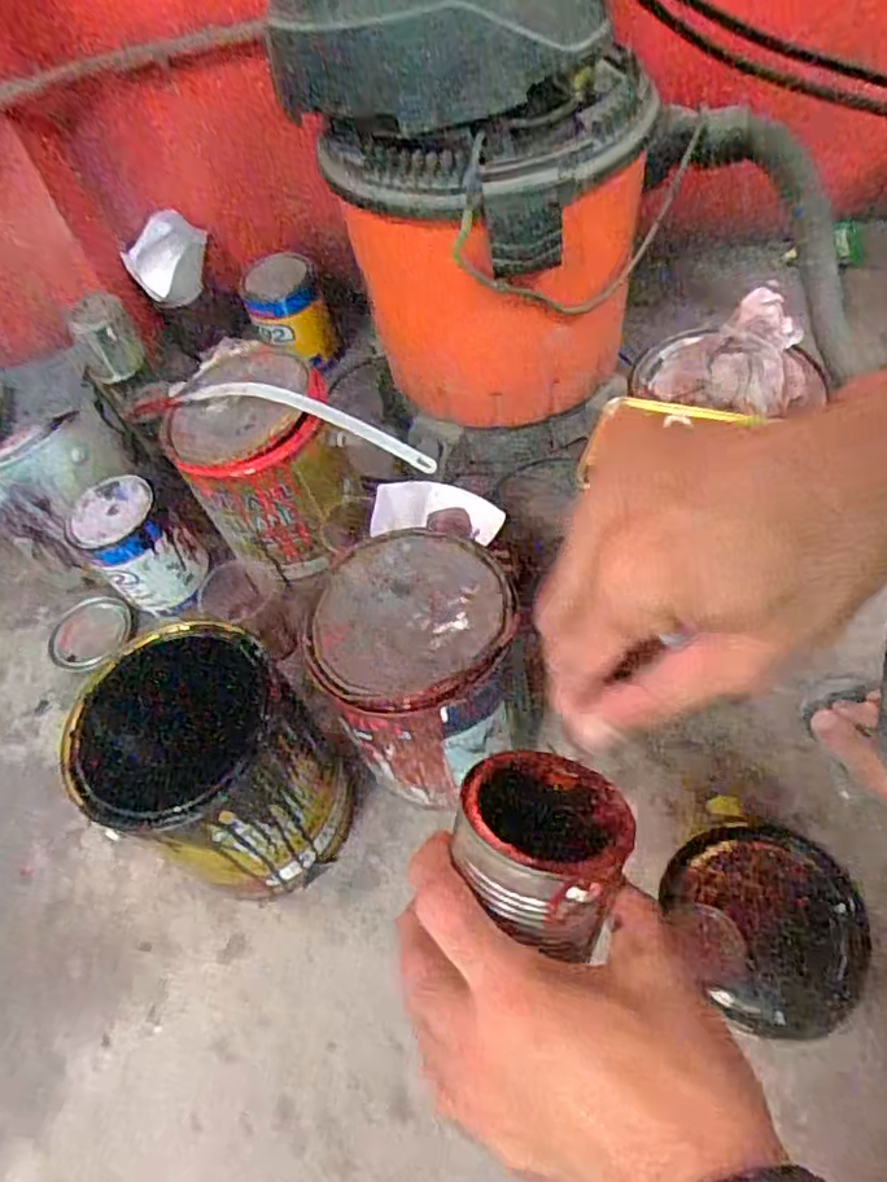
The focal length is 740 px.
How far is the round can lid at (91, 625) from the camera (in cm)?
82.8
